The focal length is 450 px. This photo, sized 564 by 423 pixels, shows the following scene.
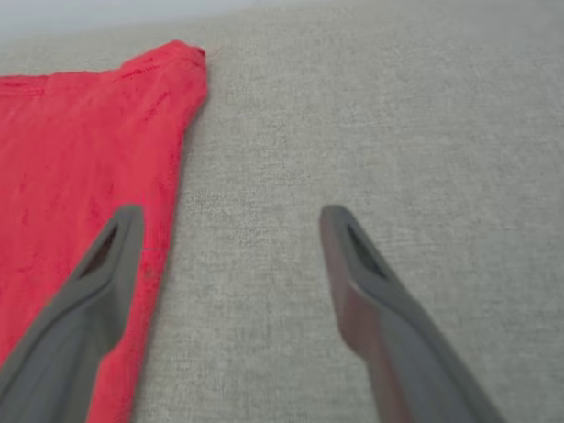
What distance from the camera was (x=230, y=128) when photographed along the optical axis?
0.253 meters

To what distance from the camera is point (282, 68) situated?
0.281 metres

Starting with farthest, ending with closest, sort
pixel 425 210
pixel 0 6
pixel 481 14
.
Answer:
pixel 0 6 > pixel 481 14 > pixel 425 210

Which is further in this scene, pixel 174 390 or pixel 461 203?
pixel 461 203

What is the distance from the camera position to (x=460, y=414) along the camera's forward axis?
0.220 ft

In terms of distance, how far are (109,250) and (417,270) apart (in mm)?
147

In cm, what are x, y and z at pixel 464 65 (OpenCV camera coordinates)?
(10.6, -8.6, 27.2)

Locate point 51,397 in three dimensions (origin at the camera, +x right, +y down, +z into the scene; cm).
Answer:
(-3.3, 2.7, 6.2)

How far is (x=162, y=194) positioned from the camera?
0.224 metres

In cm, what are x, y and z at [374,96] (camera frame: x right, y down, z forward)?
(5.2, -6.6, 26.0)

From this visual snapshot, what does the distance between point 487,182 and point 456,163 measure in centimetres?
1.7

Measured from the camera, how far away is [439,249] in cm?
20.7

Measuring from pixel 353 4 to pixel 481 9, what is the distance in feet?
0.274

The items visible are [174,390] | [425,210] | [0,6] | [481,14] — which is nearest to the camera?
[174,390]

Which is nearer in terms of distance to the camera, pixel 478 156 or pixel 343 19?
pixel 478 156

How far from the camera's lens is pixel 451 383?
0.071 meters

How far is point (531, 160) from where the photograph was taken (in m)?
0.231

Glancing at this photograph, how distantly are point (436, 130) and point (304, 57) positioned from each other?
9.7 cm

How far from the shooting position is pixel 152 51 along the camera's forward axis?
287 millimetres

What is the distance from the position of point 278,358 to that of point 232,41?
0.218 m

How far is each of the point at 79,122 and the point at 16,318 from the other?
0.422 ft

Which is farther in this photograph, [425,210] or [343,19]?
[343,19]

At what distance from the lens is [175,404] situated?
175 millimetres
